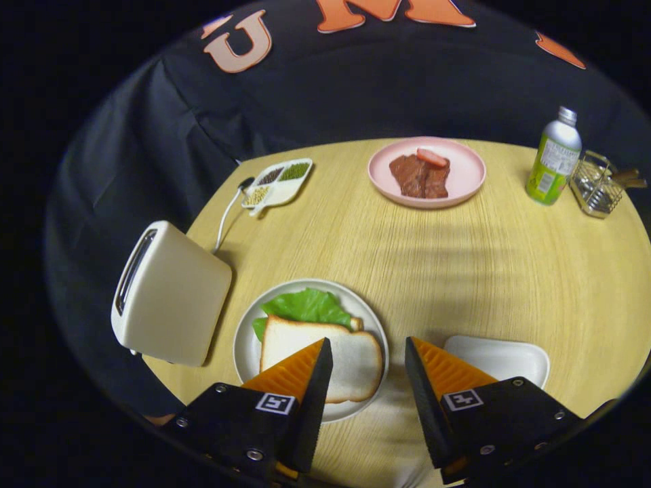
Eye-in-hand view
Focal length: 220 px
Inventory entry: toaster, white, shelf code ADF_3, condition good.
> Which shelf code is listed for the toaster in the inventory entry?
The shelf code listed for the toaster is ADF_3.
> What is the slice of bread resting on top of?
The bread is on top of green lettuce on a round plate.
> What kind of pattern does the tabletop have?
The tabletop has a light wood-grain pattern of fine streaks.
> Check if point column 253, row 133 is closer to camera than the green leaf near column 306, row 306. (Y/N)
N
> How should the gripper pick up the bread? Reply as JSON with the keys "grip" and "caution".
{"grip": "hold it gently by opposite edges", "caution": "squeezing hard would crush the soft bread"}
